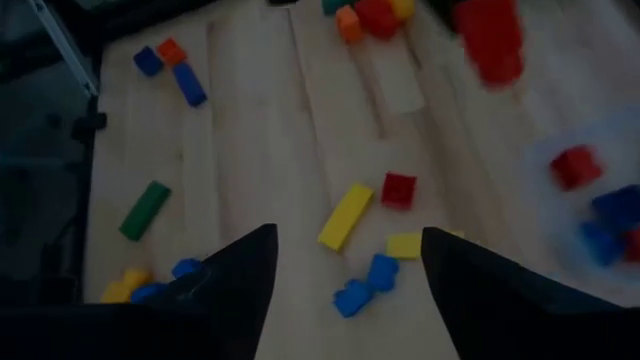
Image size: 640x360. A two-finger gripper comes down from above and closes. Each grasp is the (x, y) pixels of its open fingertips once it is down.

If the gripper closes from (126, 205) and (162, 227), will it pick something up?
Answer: Yes

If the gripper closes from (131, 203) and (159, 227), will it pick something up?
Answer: Yes

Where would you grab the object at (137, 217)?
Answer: [[128, 242], [169, 183]]

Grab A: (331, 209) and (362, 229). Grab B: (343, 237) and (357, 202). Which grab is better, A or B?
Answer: A

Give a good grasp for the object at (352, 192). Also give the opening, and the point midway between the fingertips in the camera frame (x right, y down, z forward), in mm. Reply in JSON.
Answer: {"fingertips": [[329, 207], [366, 228]], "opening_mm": 47, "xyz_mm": [26, 40, 353]}

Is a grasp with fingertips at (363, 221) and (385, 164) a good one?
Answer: No

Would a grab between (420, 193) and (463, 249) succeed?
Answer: No

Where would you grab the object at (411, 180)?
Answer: [[373, 190], [424, 200]]

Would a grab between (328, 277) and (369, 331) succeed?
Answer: Yes

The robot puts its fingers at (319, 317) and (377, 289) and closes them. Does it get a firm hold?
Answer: No

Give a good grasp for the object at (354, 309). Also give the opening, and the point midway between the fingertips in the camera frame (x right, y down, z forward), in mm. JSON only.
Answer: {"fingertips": [[352, 267], [389, 308]], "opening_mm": 52, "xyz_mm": [46, 104, 319]}

